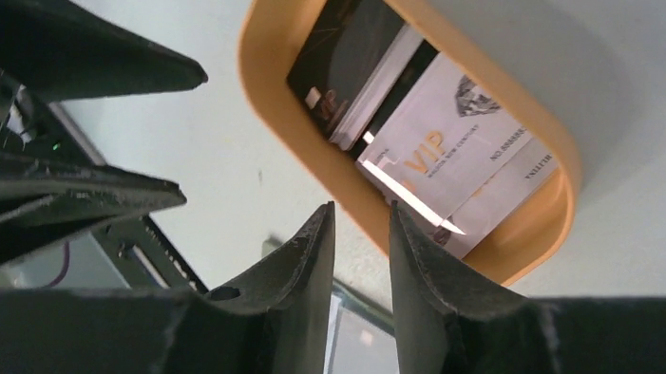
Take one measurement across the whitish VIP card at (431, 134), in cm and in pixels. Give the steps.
Real span ~ 5.7 cm
Endpoints: (399, 105), (483, 183)
Apparent span = sqrt((483 - 399)**2 + (183 - 105)**2) = 115 px
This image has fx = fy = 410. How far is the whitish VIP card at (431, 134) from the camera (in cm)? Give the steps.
Distance from the camera = focal length * real span / apparent span = 410 * 5.7 / 115 = 20.3 cm
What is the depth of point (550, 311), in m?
0.032
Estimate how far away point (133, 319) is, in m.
0.031
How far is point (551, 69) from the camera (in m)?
0.187
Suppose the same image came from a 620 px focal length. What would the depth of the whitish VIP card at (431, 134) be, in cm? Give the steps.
Distance from the camera = focal length * real span / apparent span = 620 * 5.7 / 115 = 30.7 cm
